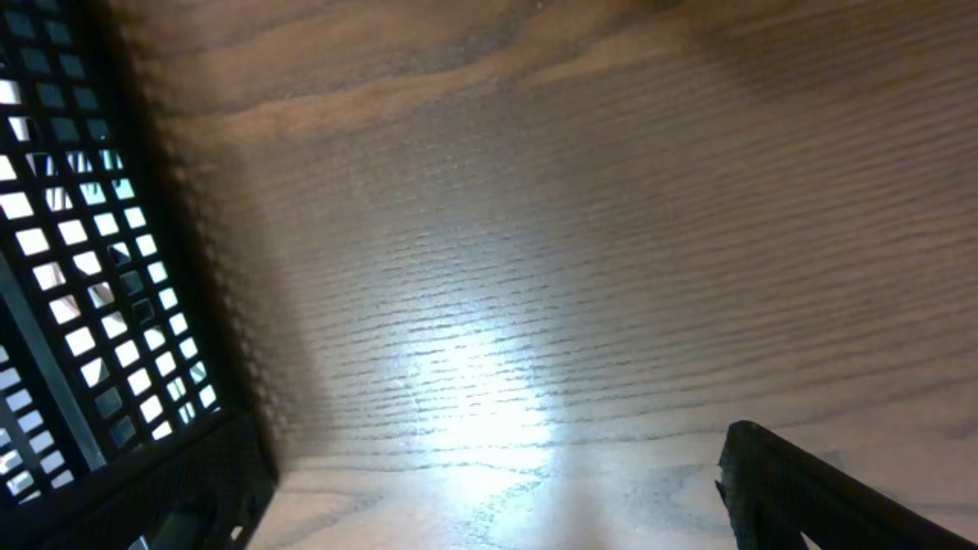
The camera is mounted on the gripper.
the black basket at 127,430 forward distance from tips along the gripper's axis:
0.07 metres.
side offset from the fingertips to the black basket at 127,430:
0.13 metres left.
